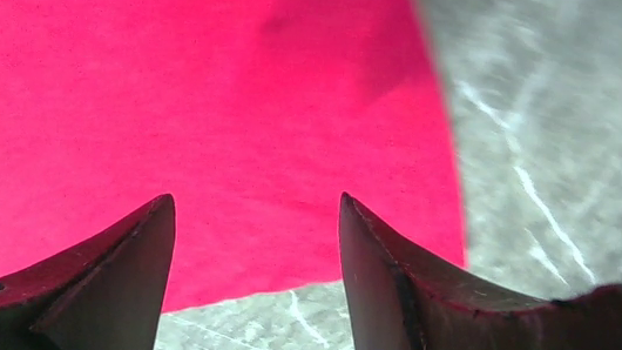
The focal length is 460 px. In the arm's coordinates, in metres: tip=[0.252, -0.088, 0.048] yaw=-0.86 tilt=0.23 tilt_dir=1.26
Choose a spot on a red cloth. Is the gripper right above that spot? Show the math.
Red cloth: pixel (112, 39)
Where the gripper would land: (270, 135)
Offset right in the picture ≈ -0.055 m
Offset up in the picture ≈ 0.038 m
Picture right, in the arm's axes = (cos(yaw), sin(yaw)) = (cos(-0.86), sin(-0.86)) = (0.652, -0.758)
Picture up, in the arm's axes = (-sin(yaw), cos(yaw)) = (0.758, 0.652)
Move = offset right * picture right + offset up * picture up = -0.055 * (0.652, -0.758) + 0.038 * (0.758, 0.652) = (-0.007, 0.066) m
Goal = tip + move = (0.252, -0.088) + (-0.007, 0.066) = (0.245, -0.022) m
Distance to move = sqrt((-0.007)^2 + 0.066^2) = 0.066 m
Lined up (within 0.02 m)? 0.066 >= 0.02, so no
